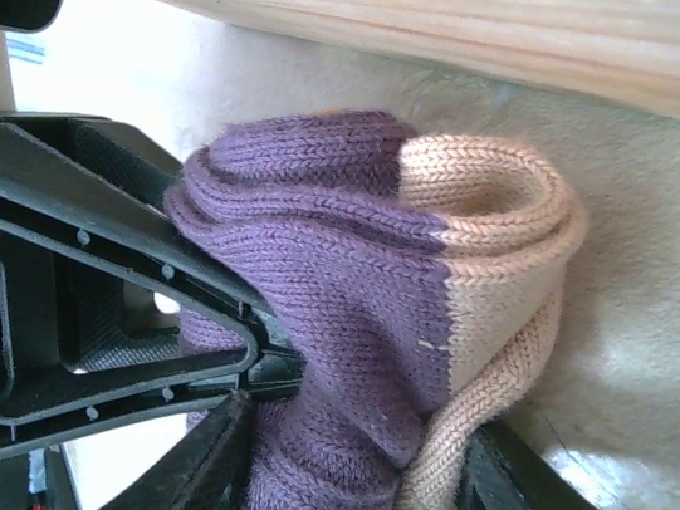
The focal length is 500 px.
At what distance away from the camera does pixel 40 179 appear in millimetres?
84

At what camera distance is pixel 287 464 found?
0.08m

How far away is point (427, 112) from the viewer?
0.351 feet

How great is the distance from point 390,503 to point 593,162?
0.06 metres

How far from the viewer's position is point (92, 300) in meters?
0.11

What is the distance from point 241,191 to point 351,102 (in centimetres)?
6.2

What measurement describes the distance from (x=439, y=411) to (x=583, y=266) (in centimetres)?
3.3

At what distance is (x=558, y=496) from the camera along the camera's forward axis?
0.195 ft

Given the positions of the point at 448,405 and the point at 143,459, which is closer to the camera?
the point at 448,405

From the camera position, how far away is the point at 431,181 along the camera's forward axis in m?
0.07

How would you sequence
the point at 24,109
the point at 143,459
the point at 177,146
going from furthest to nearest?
1. the point at 24,109
2. the point at 143,459
3. the point at 177,146

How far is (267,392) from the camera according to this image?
0.303 ft

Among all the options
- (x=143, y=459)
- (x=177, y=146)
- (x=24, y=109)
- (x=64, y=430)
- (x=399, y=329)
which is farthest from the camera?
(x=24, y=109)

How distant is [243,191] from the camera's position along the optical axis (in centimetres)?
7.6

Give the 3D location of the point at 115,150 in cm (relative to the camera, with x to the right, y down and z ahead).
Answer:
(-5.2, -2.4, 11.4)

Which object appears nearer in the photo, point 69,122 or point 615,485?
point 615,485

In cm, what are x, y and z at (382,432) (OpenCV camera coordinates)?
(0.6, 2.6, 7.3)

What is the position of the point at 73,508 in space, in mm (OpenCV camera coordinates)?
(-179, 170, 333)

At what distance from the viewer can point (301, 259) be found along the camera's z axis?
69 mm

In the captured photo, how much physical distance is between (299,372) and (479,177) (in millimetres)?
49

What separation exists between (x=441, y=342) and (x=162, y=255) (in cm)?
5.0

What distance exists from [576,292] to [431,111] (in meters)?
0.05

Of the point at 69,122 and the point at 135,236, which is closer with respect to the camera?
the point at 135,236
